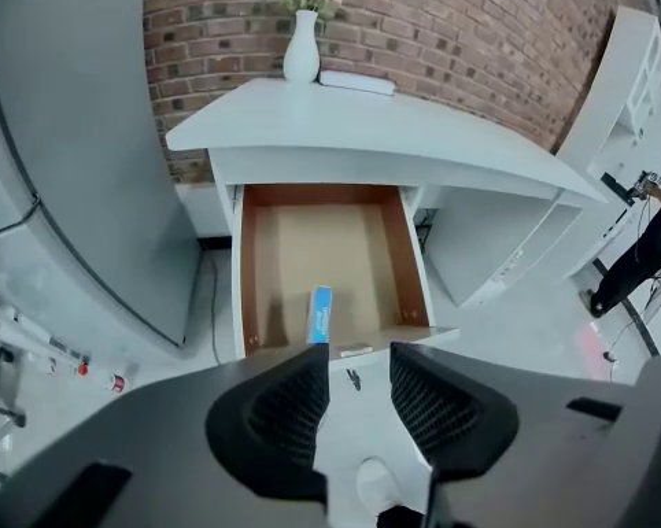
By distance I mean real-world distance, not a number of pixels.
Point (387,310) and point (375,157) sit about 292 millimetres from each other.
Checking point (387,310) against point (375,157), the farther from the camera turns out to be point (387,310).
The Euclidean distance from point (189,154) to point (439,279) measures 1394 millimetres.
